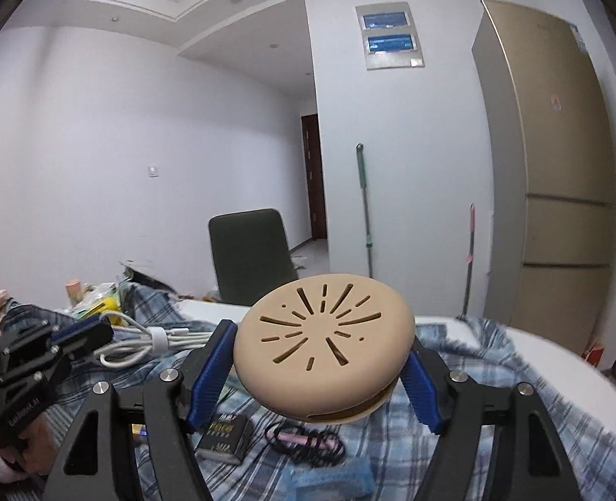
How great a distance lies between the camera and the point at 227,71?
7.420 feet

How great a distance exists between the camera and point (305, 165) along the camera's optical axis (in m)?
4.229

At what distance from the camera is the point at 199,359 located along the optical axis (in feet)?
0.276

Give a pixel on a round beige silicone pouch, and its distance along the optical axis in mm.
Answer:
[325, 345], 97 mm

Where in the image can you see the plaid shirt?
(496, 454)

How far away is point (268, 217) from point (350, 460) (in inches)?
40.38

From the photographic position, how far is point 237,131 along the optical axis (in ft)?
8.483

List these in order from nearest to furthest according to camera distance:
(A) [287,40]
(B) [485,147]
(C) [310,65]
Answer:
1. (B) [485,147]
2. (A) [287,40]
3. (C) [310,65]

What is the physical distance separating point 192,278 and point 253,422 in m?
2.085

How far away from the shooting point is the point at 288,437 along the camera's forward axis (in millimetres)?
234

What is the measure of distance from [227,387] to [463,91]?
154.8cm

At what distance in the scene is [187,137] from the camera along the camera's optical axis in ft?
6.370

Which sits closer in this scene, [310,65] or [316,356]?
[316,356]

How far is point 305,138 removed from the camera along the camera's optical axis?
13.382 ft

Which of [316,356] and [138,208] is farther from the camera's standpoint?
[138,208]

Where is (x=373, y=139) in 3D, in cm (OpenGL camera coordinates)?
(35.2, 60.1, -126.7)

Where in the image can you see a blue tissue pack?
(333, 483)

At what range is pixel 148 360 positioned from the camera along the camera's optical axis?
0.355m

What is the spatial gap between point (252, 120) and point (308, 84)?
3.697ft

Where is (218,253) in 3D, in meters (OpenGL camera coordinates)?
(-0.418, -0.011, -1.153)
